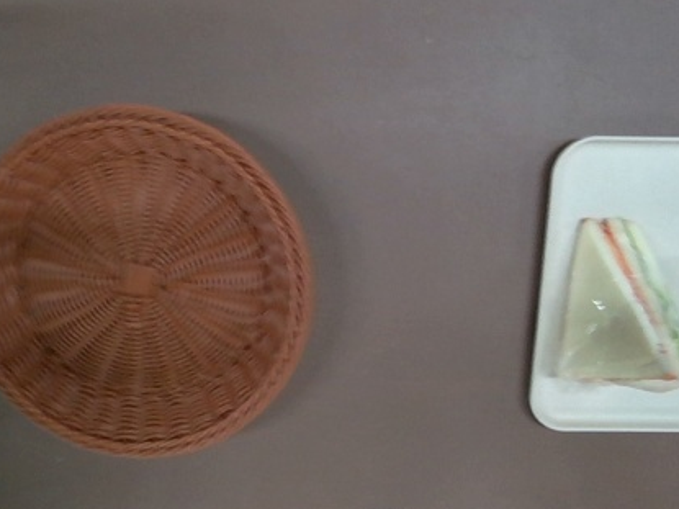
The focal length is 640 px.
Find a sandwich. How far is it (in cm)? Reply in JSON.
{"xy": [629, 305], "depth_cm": 55.9}
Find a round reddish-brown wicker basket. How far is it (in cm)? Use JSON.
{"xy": [134, 280], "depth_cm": 56.0}
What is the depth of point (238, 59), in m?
0.529
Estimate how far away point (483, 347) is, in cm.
57.5
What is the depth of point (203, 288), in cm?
55.8
